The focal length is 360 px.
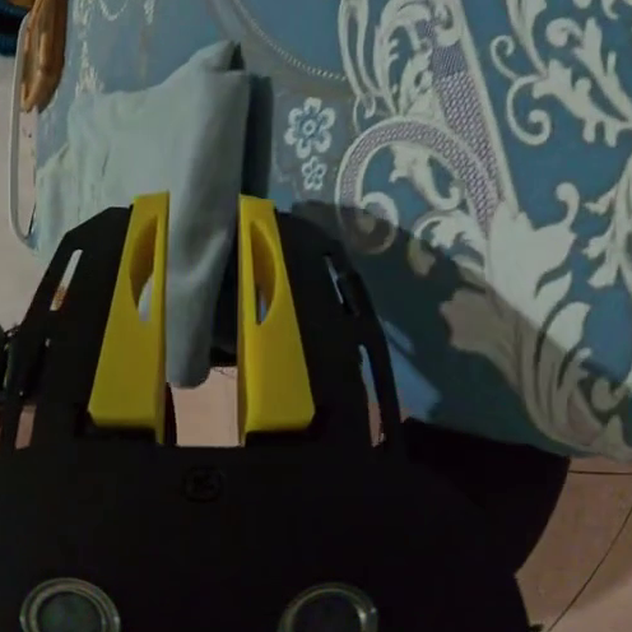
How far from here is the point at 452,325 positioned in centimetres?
19.6

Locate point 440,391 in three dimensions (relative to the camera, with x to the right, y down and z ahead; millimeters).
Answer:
(71, 45, 207)

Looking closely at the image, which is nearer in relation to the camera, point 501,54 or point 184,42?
point 501,54

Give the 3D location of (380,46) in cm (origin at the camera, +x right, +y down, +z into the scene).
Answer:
(5.0, -15.4, 17.7)

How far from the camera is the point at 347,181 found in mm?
218

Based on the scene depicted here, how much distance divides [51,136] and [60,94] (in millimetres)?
146

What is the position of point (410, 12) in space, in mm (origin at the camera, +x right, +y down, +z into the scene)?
(69, -164, 159)

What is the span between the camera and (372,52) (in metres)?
0.182

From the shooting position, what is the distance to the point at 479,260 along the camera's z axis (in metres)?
0.179

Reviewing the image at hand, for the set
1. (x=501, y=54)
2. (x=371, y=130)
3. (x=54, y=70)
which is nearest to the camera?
(x=501, y=54)

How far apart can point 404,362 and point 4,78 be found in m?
4.142

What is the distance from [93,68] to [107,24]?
102mm

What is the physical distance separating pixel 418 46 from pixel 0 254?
3865 mm

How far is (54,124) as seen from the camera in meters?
0.725

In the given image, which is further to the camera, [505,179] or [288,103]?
[288,103]

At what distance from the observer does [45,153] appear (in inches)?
31.75

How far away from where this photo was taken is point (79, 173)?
517 millimetres

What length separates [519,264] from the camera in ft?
0.548

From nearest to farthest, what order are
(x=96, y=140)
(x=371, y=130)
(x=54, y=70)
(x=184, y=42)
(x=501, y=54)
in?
(x=501, y=54)
(x=371, y=130)
(x=184, y=42)
(x=96, y=140)
(x=54, y=70)

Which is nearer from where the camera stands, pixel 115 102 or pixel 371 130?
pixel 371 130

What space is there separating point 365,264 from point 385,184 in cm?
4.9

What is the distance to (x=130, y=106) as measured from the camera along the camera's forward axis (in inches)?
13.89

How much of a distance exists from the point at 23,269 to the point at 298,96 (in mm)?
3761
